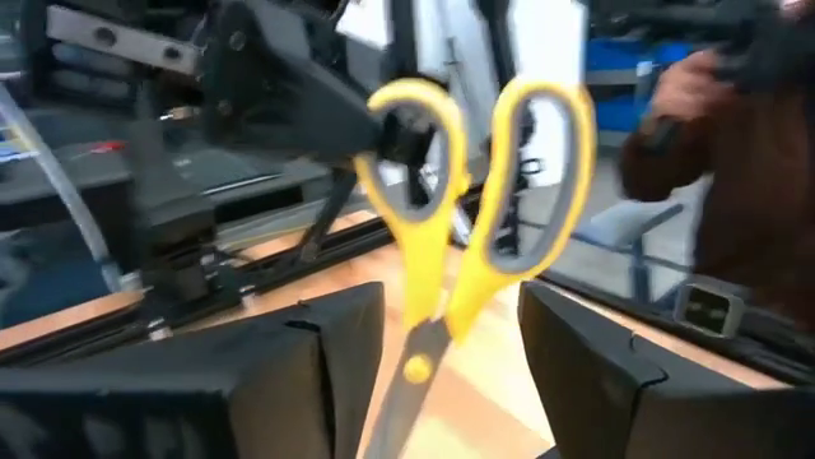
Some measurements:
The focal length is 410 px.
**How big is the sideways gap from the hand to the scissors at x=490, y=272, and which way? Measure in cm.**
right 1.8 centimetres

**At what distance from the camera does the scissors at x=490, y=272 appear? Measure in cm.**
14.5 centimetres

